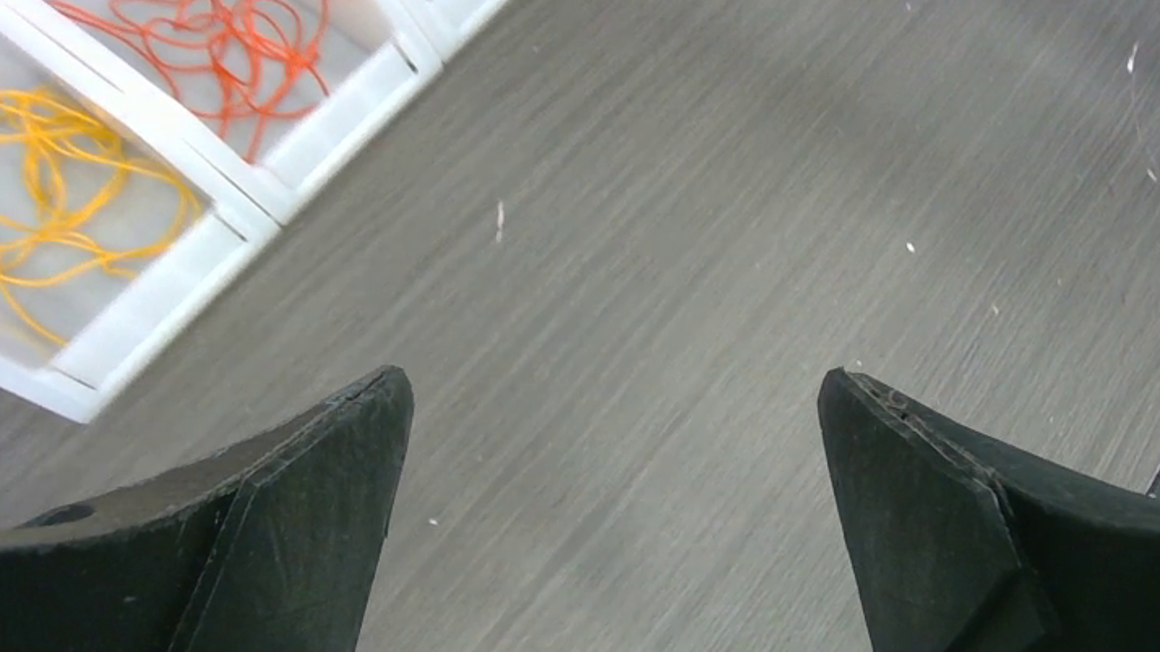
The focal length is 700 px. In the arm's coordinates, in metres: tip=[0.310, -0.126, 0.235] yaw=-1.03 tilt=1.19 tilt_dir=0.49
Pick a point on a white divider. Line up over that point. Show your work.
White divider: pixel (116, 317)
Going straight down, the gripper lands at: (582, 462)
Error right in the picture ≈ -0.208 m
Error up in the picture ≈ 0.056 m
Picture right, in the arm's axes = (cos(yaw), sin(yaw)) = (cos(-1.03), sin(-1.03)) = (0.515, -0.857)
Picture up, in the arm's axes = (-sin(yaw), cos(yaw)) = (0.857, 0.515)
Move = error right * picture right + error up * picture up = -0.208 * (0.515, -0.857) + 0.056 * (0.857, 0.515) = (-0.059, 0.207) m
Goal = tip + move = (0.310, -0.126) + (-0.059, 0.207) = (0.251, 0.081) m
Distance to move = sqrt((-0.059)^2 + 0.207^2) = 0.215 m
Lined up before the move (within 0.02 m)? 0.215 >= 0.02, so no
